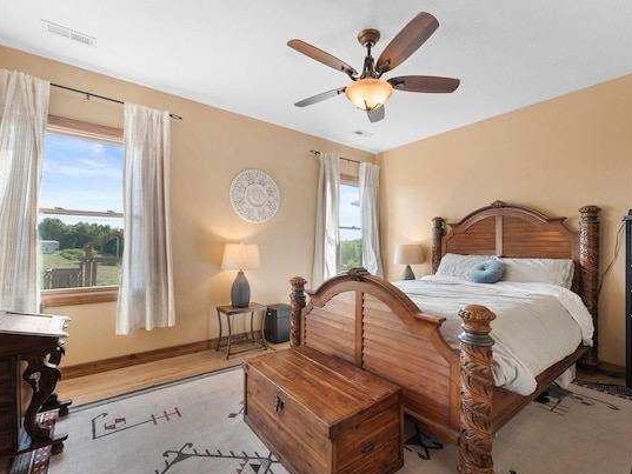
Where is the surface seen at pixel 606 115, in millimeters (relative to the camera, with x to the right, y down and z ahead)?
(2878, -1195, 2991)

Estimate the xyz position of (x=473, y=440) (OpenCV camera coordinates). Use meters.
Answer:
(0.78, 1.00, 1.50)

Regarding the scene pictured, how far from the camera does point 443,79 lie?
7.28ft

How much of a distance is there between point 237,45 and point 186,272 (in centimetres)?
232

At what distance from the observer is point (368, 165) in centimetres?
523

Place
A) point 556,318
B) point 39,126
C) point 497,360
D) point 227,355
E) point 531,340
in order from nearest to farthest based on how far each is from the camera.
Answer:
1. point 497,360
2. point 531,340
3. point 556,318
4. point 39,126
5. point 227,355

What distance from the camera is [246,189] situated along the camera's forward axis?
405 cm

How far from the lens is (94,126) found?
3145mm

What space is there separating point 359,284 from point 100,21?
2718 millimetres

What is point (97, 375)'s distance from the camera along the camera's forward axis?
3033 mm

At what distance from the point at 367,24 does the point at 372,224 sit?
319cm

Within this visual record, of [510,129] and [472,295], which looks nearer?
[472,295]

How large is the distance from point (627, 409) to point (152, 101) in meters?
5.02

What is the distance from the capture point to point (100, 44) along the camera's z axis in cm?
273

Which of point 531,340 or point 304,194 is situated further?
point 304,194

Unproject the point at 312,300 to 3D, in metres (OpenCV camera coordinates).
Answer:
(-0.02, 0.55, 2.73)

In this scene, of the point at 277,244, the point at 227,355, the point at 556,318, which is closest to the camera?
the point at 556,318

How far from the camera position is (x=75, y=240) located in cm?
317

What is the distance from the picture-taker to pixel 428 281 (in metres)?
3.63

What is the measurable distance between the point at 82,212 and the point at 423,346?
10.9 feet

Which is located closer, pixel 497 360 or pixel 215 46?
pixel 497 360

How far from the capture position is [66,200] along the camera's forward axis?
10.3ft

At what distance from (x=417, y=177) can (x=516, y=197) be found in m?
1.49
